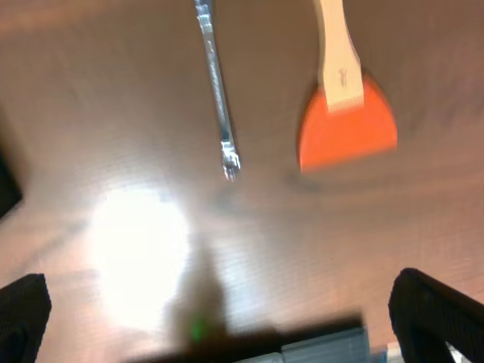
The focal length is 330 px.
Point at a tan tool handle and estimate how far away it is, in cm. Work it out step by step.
Location: (341, 79)
Opposite edges: (322, 56), (354, 49)
Size in the image = √((354 - 322)² + (56 - 49)²) = 33 px
True size ≈ 2.8 cm
Distance = focal length × true size / size in the image = 330 × 2.8 / 33 = 28.0 cm
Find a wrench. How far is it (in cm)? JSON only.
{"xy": [211, 53], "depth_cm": 29.0}
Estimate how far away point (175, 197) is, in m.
0.33
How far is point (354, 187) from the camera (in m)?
0.33
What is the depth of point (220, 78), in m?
0.30
